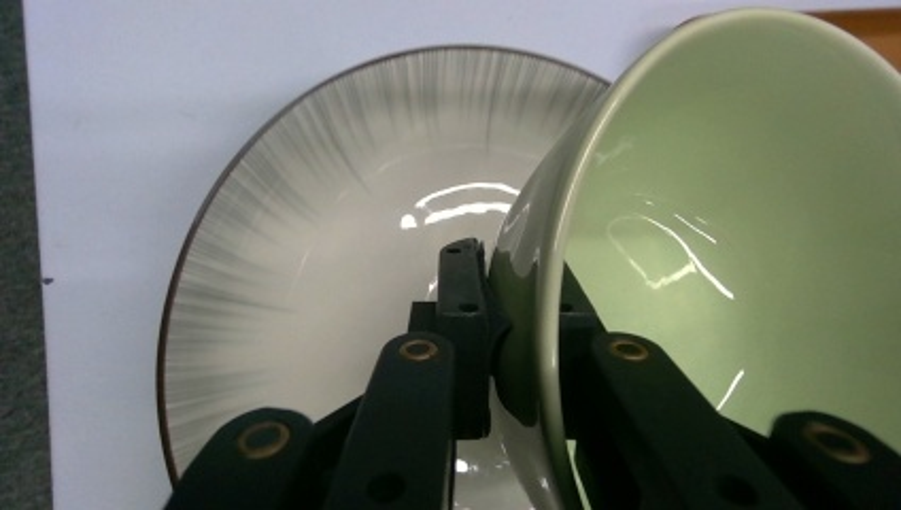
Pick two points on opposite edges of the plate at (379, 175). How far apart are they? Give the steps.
Physical span ≈ 14.2 cm
Edges: (160, 423), (505, 48)
Span in pixels = √((505 - 160)² + (423 - 48)²) = 510 px
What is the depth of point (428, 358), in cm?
7.0
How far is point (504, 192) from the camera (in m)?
0.165
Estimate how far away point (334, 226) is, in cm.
14.7
